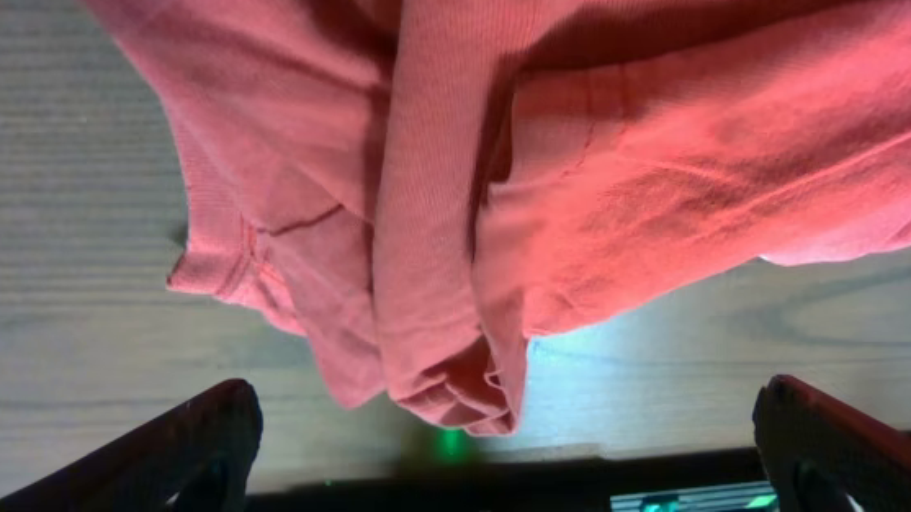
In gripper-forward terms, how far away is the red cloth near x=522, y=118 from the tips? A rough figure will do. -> 2 centimetres
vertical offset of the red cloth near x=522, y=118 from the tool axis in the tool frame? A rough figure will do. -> 5 centimetres up
